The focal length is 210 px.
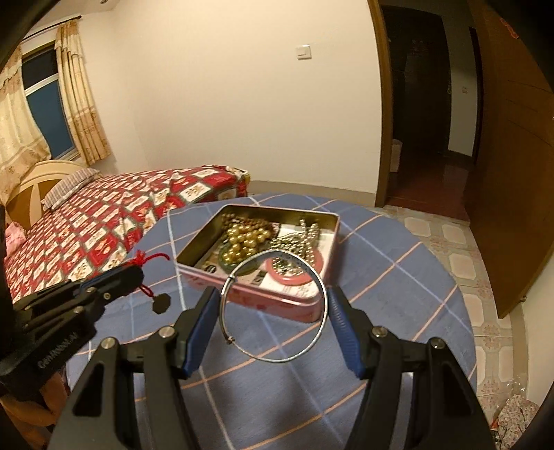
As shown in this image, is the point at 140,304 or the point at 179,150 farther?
the point at 179,150

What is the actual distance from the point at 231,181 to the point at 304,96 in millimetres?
892

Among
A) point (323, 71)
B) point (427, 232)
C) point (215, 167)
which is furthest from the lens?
point (427, 232)

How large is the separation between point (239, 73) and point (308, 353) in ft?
5.084

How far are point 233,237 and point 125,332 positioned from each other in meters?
0.220

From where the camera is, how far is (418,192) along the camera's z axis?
4.715 feet

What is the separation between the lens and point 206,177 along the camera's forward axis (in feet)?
2.061

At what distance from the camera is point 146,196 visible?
57.6 centimetres

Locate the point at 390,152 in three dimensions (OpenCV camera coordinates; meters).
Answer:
(0.749, -0.528, 1.102)

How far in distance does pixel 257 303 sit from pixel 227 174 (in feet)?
1.684

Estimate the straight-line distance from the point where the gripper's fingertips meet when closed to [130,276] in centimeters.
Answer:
10.8

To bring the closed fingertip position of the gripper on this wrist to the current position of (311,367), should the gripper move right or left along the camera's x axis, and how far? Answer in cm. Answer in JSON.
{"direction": "right", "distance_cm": 3.9}

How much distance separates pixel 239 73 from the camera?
110.9cm

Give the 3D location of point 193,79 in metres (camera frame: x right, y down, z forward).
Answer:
(-0.597, -1.214, 1.224)

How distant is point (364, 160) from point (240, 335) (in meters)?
1.319

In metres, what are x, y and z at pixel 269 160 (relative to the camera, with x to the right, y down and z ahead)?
(-0.011, -0.562, 1.502)

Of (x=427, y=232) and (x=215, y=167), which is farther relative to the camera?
(x=427, y=232)

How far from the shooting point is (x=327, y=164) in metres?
1.345

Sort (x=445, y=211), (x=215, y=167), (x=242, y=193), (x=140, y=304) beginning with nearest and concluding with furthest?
(x=140, y=304), (x=242, y=193), (x=215, y=167), (x=445, y=211)

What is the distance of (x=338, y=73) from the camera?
35.69 inches

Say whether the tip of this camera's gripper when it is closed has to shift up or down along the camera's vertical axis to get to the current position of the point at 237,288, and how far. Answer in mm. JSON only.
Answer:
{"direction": "down", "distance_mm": 22}

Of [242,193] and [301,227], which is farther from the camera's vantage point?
[242,193]

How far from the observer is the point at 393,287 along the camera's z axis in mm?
226

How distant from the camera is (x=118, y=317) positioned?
0.823 feet

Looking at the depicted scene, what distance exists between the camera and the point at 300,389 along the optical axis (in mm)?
164

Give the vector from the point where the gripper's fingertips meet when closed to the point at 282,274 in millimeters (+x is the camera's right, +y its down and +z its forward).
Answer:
(14, 14, 148)

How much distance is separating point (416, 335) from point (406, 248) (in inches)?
5.34
